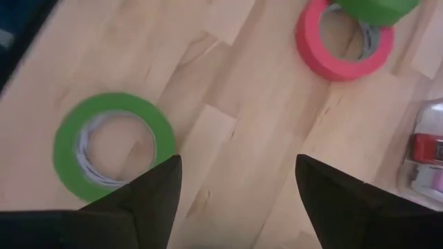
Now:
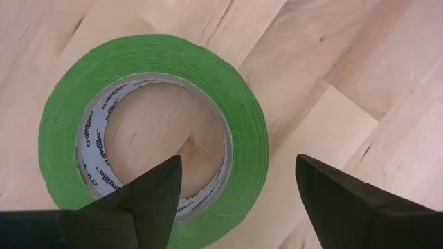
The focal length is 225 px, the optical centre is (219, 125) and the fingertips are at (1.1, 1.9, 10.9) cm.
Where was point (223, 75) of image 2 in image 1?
[148, 108]
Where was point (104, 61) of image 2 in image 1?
[86, 108]
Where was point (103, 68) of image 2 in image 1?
[85, 112]
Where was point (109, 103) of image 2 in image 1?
[89, 129]
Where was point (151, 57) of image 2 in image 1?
[110, 103]
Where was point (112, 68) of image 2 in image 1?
[90, 111]
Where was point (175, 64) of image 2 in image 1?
[123, 105]
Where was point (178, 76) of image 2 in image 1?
[126, 110]
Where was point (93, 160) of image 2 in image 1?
[83, 161]
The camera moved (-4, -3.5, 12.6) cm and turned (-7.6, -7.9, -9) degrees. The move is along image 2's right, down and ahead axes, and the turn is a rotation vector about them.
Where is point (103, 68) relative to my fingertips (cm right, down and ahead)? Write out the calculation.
Match in image 1: (85, 112)
Lens distortion: small
Corrected for the turn = (85, 112) rotated by (7.6, 7.9, 9) degrees = (127, 66)
Disparity in x = 127 − 103 = 24 px
Pixels from centre = 127 − 219 = -92 px
Depth = (focal length × move right − pixels from centre × move ahead) ÷ disparity = (225 × (-4) − (-92) × 12.6) ÷ 24 = (-900 − (-1159.2)) ÷ 24 = 259.2 ÷ 24 = 10.8 cm
Right of the camera = (x − centre x) × depth ÷ focal length = (103 − 219) × 10.8 ÷ 225 = -5.6 cm
Down from the camera = (y − centre y) × depth ÷ focal length = (68 − 125) × 10.8 ÷ 225 = -2.7 cm
Offset = (right, down, depth) − fingertips = (-5.6, -2.7, 10.8) − (1.1, 1.9, 10.9) = (-6.7, -4.6, -0.1) cm
Between the fingers? no
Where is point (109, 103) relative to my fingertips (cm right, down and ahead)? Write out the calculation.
Match in image 1: (89, 129)
Lens distortion: small
Corrected for the turn = (89, 129) rotated by (7.6, 7.9, 9) degrees = (129, 83)
Disparity in x = 129 − 109 = 20 px
Pixels from centre = 129 − 219 = -90 px
Depth = (focal length × move right − pixels from centre × move ahead) ÷ disparity = (225 × (-4) − (-90) × 12.6) ÷ 20 = (-900 − (-1134)) ÷ 20 = 234 ÷ 20 = 11.7 cm
Right of the camera = (x − centre x) × depth ÷ focal length = (109 − 219) × 11.7 ÷ 225 = -5.7 cm
Down from the camera = (y − centre y) × depth ÷ focal length = (103 − 125) × 11.7 ÷ 225 = -1.1 cm
Offset = (right, down, depth) − fingertips = (-5.7, -1.1, 11.7) − (1.1, 1.9, 10.9) = (-6.8, -3.0, 0.8) cm
Between the fingers? no
